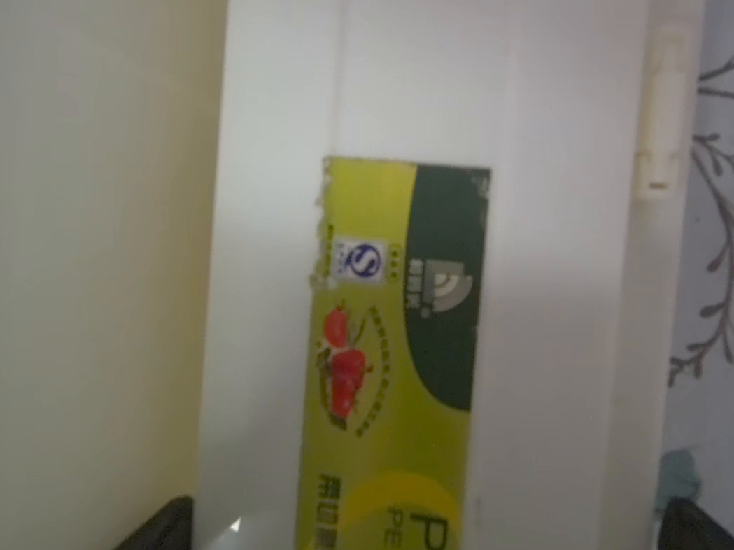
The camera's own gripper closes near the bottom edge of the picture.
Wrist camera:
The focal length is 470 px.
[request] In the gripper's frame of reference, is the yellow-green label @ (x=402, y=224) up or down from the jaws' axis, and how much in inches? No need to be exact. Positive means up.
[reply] 2
